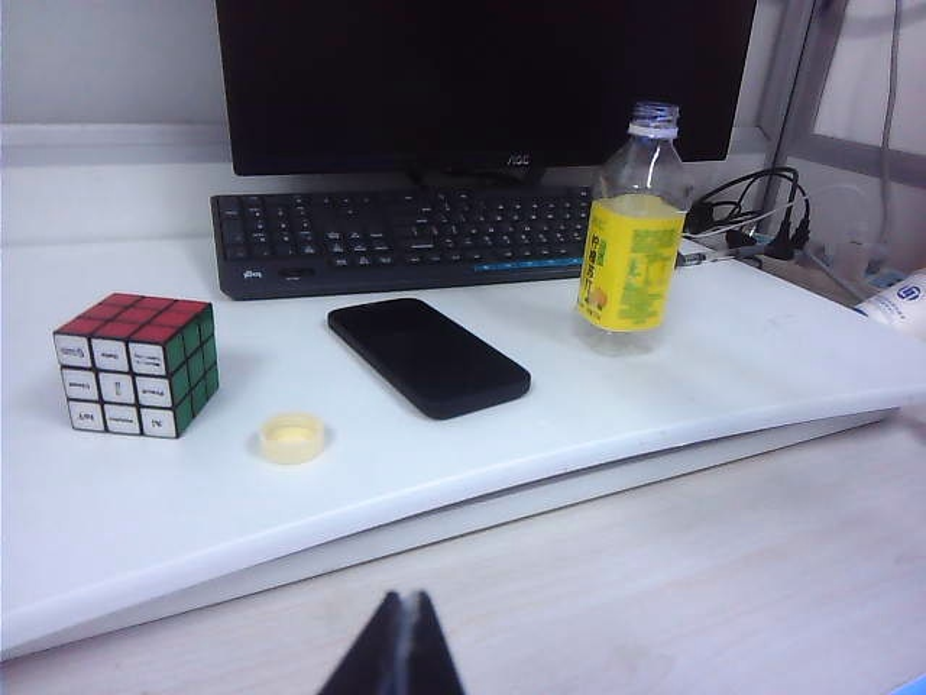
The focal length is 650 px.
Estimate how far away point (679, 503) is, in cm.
42.5
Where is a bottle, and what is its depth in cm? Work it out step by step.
Location: (641, 194)
Edges: (619, 332), (657, 103)
Apparent size = √((657 − 619)² + (332 − 103)²) = 232 px
True size ≈ 15.4 cm
Distance = focal length × true size ÷ apparent size = 650 × 15.4 ÷ 232 = 43.1 cm
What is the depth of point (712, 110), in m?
0.732
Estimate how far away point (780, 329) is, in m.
0.552
